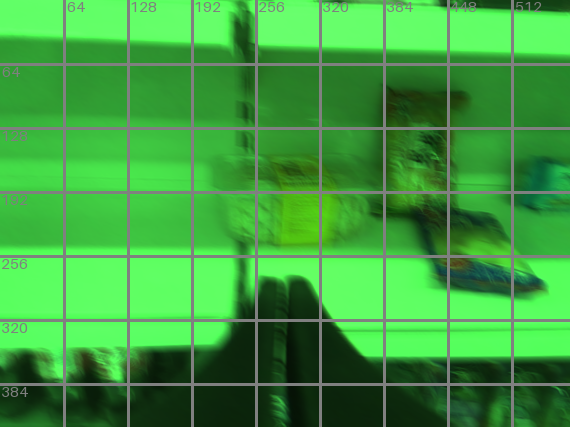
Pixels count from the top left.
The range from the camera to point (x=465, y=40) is 336 millimeters.
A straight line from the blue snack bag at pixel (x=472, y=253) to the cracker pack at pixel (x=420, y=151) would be 212 millimeters long.
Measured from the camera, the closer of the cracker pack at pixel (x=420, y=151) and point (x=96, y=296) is point (x=96, y=296).
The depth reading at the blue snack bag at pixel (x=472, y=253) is 522 millimeters.
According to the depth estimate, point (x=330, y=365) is 76 millimeters from the camera.
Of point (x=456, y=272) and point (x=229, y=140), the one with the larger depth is point (x=229, y=140).
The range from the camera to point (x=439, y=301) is 493 millimeters.
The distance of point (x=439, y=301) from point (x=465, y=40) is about 285 millimeters.
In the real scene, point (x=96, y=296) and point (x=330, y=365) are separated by 464 millimeters, point to point.
